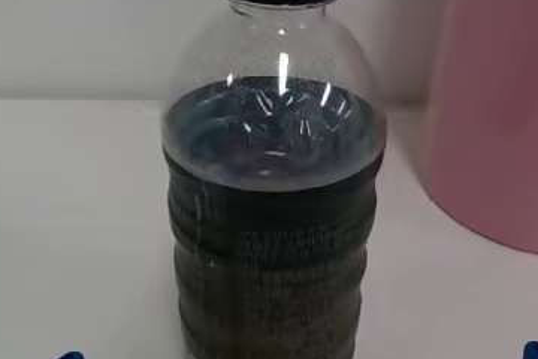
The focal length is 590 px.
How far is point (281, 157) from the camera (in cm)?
15.4
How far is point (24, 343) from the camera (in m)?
0.249
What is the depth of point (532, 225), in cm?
31.1
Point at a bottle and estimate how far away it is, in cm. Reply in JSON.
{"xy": [274, 144], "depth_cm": 15.3}
